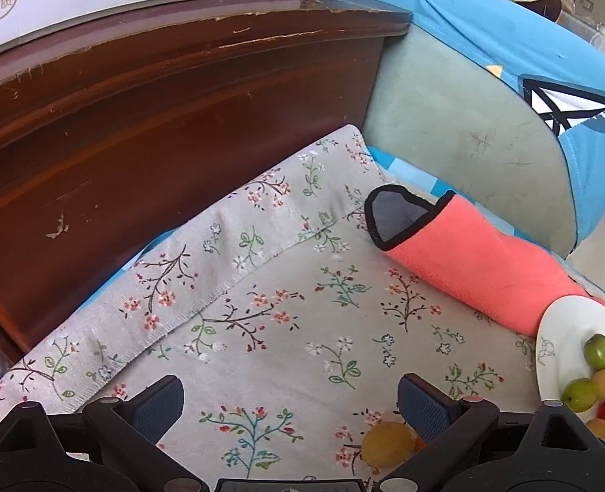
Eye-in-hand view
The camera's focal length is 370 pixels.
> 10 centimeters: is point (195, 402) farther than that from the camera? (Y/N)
Y.
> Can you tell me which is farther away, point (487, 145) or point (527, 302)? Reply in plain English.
Comparing point (527, 302) and point (487, 145), the more distant object is point (487, 145).
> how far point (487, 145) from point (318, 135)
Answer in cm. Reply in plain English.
The Euclidean distance from point (487, 145) to point (318, 135) measures 20.1 centimeters.
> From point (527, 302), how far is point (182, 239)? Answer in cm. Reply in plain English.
The real-world distance between point (527, 302) and point (182, 239) is approximately 28.5 centimeters.
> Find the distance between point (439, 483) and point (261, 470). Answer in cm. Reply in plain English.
Straight-line distance, point (439, 483) to point (261, 470): 15.0 centimeters.
